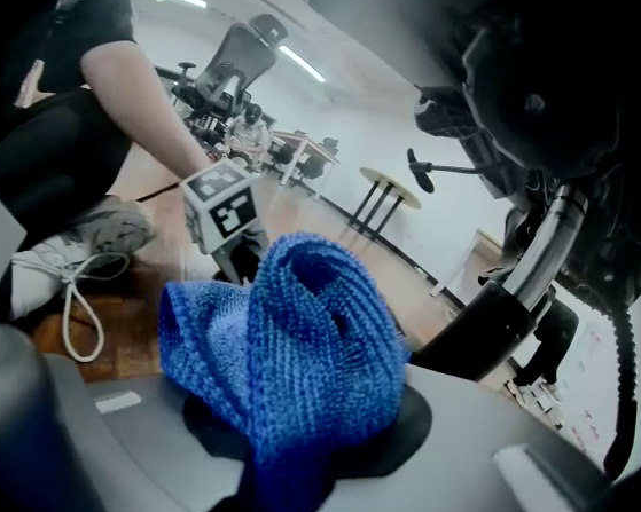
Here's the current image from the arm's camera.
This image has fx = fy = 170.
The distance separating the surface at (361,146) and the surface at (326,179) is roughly 87 centimeters.
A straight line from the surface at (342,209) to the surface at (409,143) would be 154 centimeters long.
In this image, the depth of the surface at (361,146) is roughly 273 centimeters.
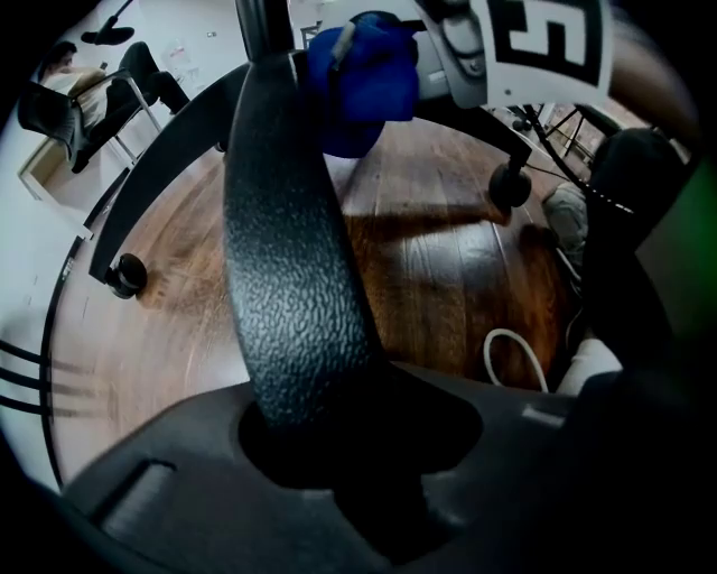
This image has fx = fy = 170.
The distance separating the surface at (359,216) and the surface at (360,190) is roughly 5 centimeters.
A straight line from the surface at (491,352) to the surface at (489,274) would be 9 centimeters long.
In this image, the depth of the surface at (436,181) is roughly 23 centimeters.
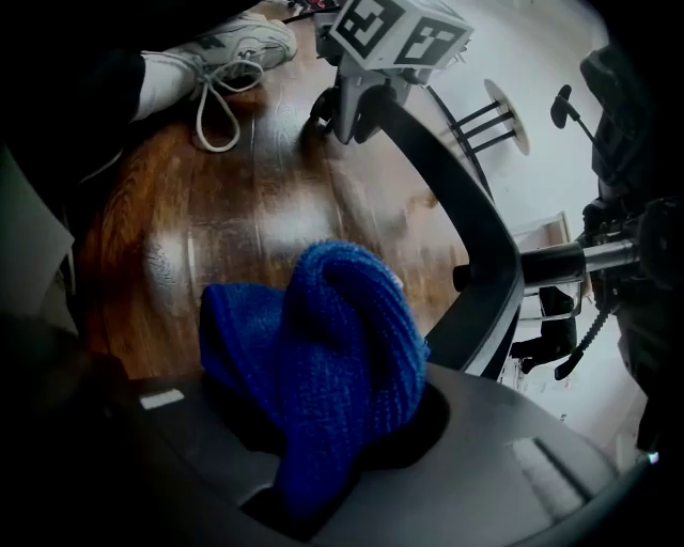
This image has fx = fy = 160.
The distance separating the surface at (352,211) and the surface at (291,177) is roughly 9 centimeters.
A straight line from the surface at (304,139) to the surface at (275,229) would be 15 centimeters long.
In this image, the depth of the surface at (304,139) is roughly 19 centimeters.
